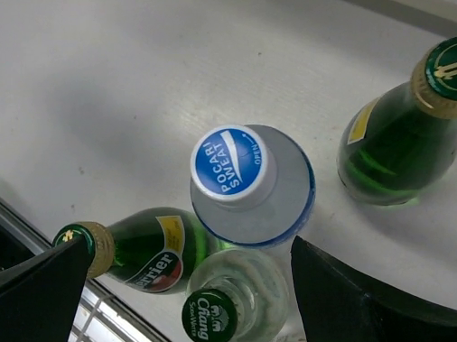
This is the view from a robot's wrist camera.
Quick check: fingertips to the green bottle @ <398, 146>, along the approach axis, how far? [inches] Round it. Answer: About 2 in
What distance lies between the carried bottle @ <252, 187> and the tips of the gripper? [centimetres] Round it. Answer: About 4 cm
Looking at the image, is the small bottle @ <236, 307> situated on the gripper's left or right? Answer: Right
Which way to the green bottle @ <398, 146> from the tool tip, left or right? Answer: Right
